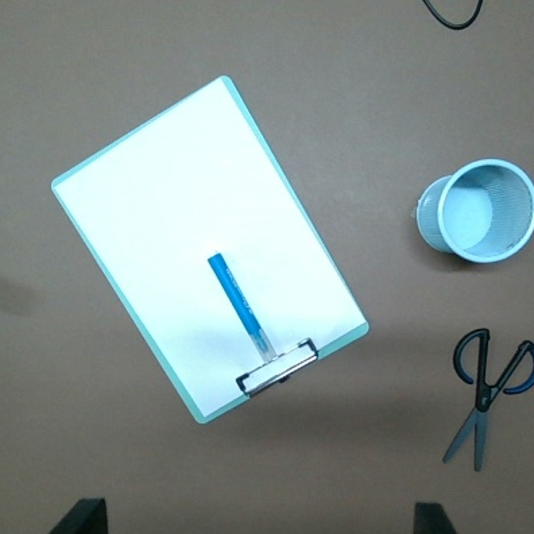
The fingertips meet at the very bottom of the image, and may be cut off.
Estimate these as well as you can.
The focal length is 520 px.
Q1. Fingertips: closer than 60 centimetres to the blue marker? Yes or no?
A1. Yes

